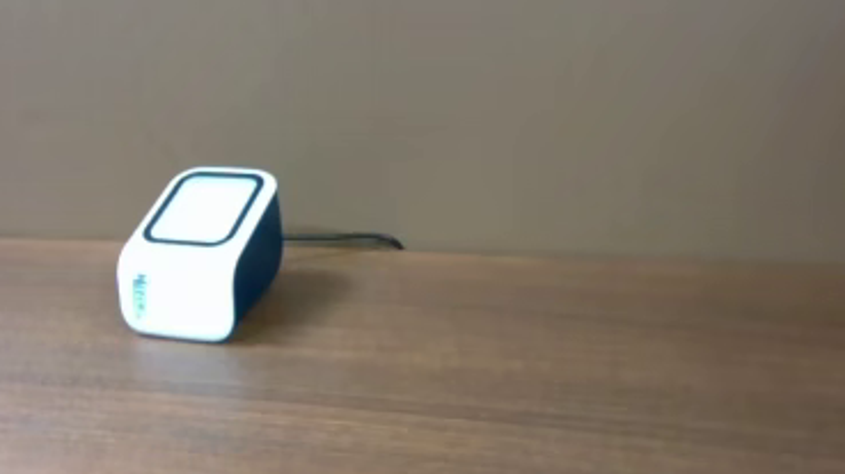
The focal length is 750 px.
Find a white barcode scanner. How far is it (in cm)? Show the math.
Location: (202, 253)
Opposite edges: (122, 254), (280, 254)
Apparent size = 280 − 122 = 158 px
Physical size ≈ 11.1 cm
Distance = focal length × physical size ÷ apparent size = 750 × 11.1 ÷ 158 = 52.7 cm
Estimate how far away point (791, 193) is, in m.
0.565
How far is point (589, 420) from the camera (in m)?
0.416
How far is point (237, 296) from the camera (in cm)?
50.2
